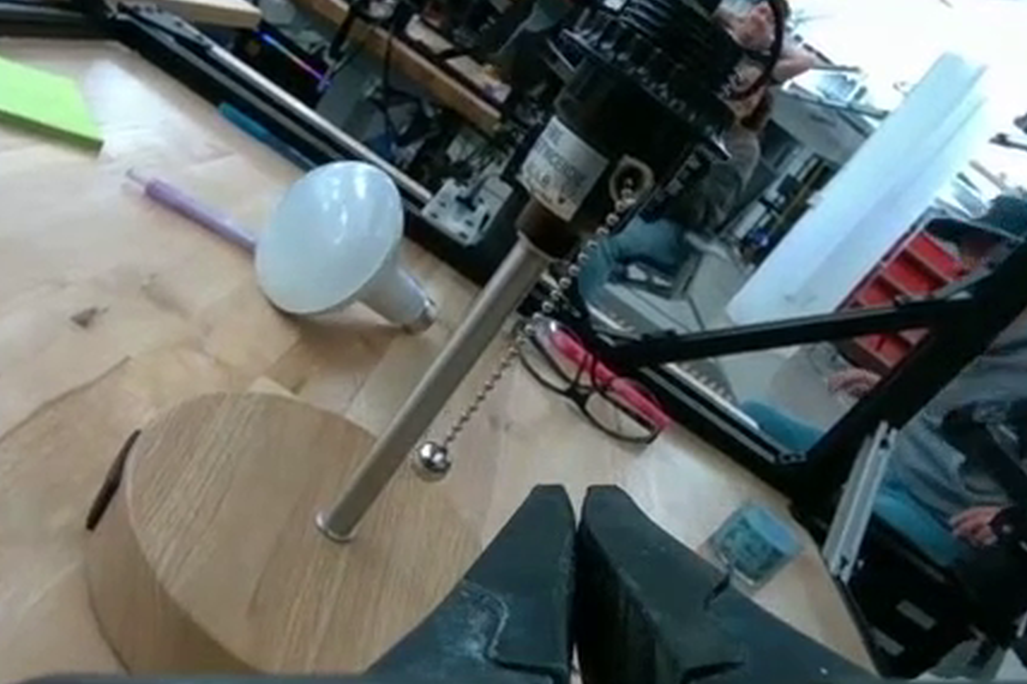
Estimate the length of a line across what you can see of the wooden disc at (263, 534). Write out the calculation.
Actual size ≈ 13.7 cm
Endpoints: (94, 534), (473, 534)
Size in pixels = 473 - 94 = 379 px
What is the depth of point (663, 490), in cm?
56.5
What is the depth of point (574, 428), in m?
0.556
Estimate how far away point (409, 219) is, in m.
0.661
